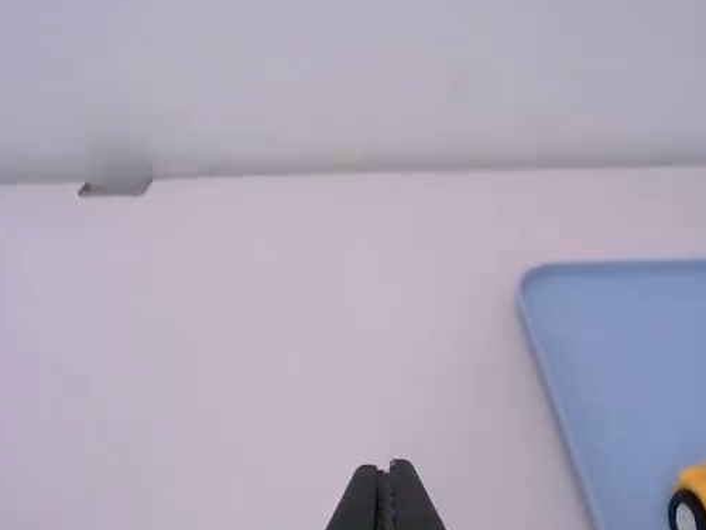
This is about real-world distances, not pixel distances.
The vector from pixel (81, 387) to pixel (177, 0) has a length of 13.4 inches.
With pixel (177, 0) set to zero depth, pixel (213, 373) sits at -5.9 inches.
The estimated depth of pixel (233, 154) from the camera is 22.6 inches.
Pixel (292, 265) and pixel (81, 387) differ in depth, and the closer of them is pixel (81, 387).
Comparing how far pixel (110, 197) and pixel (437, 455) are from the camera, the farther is pixel (110, 197).
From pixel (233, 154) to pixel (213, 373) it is 11.6 inches.
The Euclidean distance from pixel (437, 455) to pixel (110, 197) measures 15.9 inches.
